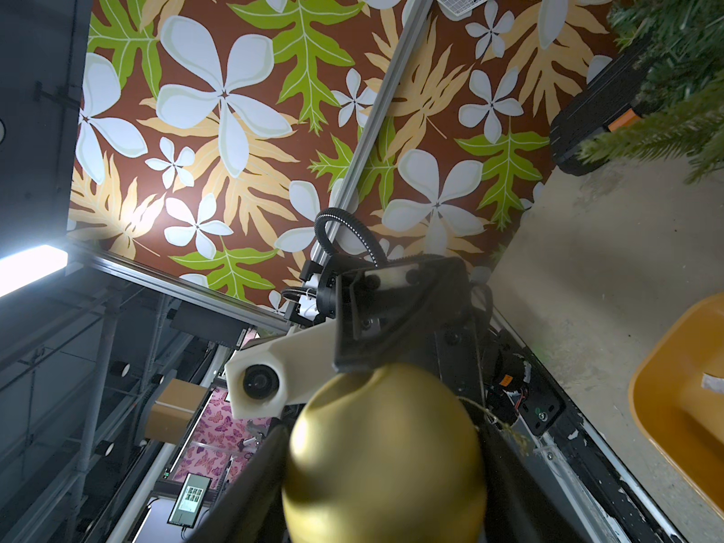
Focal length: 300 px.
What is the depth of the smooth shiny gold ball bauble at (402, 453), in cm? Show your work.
True size ≈ 5.1 cm
Endpoints: (289, 453), (480, 453)
Size in pixels = 480 - 289 = 191 px
Distance = focal length * true size / size in pixels = 300 * 5.1 / 191 = 8.0 cm
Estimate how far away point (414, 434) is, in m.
0.08
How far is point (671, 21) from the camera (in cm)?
17.7
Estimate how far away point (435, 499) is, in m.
0.07
